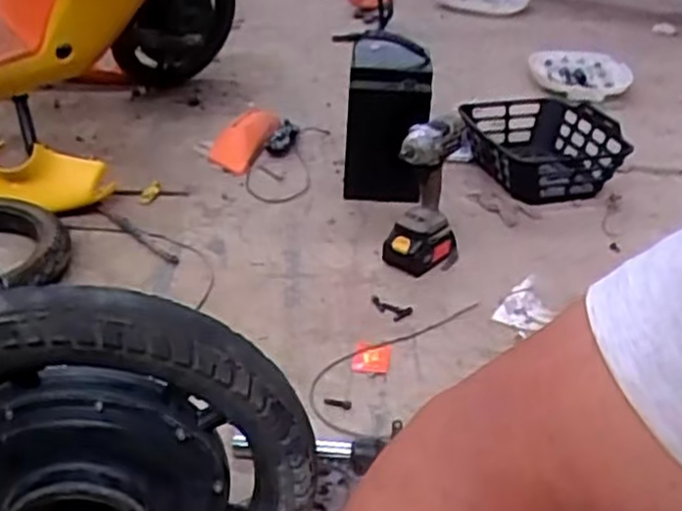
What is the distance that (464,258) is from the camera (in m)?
1.43

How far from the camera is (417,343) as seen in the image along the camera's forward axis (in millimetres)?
1166

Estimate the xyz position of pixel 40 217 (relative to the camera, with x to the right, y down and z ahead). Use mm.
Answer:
(-544, -68, 1319)

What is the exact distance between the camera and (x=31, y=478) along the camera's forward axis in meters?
0.55

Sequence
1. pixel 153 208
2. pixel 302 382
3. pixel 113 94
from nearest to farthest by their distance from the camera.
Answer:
pixel 302 382 → pixel 153 208 → pixel 113 94

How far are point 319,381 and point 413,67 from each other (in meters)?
0.85

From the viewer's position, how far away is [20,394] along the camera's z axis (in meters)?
0.55

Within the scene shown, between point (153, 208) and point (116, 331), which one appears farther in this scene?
point (153, 208)

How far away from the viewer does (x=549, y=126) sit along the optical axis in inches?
75.27

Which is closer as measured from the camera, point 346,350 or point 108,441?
point 108,441

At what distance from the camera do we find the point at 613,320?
234 millimetres

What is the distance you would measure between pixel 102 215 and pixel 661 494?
4.284ft

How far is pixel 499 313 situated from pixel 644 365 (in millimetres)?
1033

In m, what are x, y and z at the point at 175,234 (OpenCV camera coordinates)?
(-0.313, -0.040, 1.391)

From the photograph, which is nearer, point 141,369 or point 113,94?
point 141,369

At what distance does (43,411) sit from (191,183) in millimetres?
1123

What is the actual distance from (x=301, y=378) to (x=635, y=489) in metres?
0.87

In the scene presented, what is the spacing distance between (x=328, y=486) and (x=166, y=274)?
0.57 meters

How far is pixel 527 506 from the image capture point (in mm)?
216

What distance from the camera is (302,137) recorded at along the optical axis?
202.8 cm

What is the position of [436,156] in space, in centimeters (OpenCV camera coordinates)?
(16.2, -16.9, 126.7)

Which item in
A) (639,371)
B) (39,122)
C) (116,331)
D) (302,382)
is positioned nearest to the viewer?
(639,371)

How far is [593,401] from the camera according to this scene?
226mm
